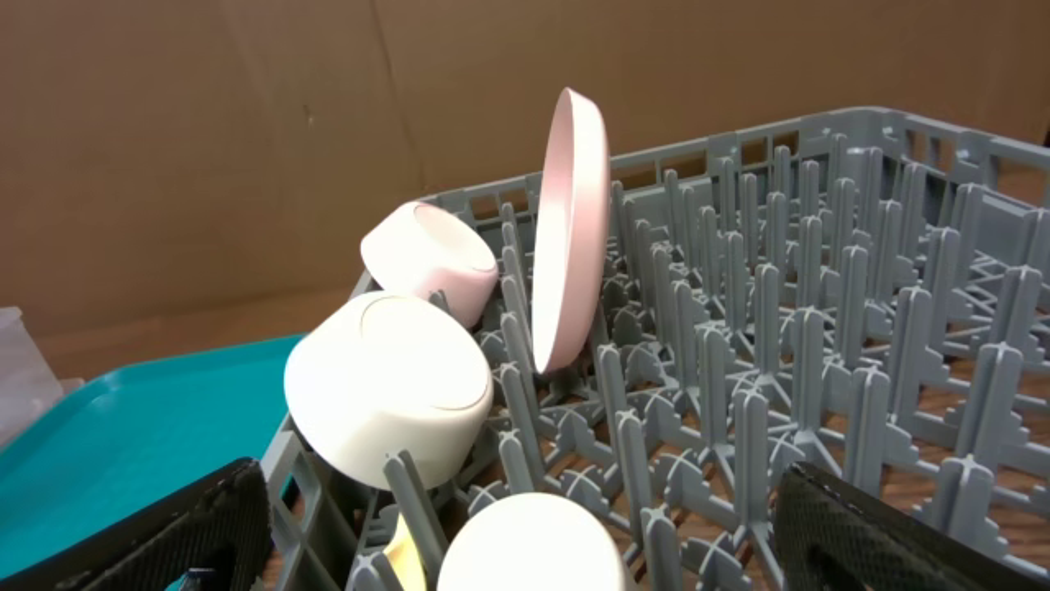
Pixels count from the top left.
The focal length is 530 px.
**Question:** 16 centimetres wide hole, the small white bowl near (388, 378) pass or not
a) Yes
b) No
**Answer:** a

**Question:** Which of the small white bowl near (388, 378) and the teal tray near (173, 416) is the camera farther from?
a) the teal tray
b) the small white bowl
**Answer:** a

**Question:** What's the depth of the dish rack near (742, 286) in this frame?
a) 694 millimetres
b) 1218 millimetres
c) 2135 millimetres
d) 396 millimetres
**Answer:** d

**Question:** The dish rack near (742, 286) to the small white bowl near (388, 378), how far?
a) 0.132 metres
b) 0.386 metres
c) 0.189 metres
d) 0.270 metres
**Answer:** d

